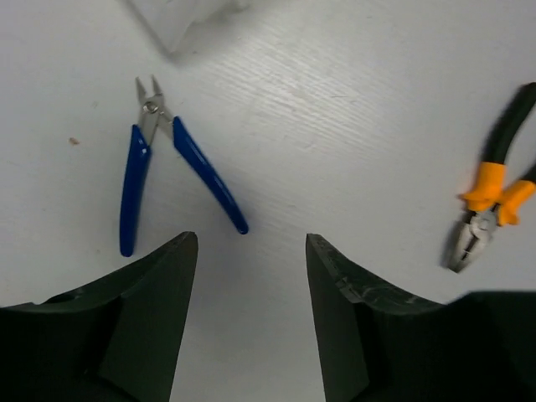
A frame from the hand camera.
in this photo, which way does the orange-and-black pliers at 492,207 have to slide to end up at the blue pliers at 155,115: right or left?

left

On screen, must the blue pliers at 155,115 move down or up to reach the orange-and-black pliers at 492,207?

down

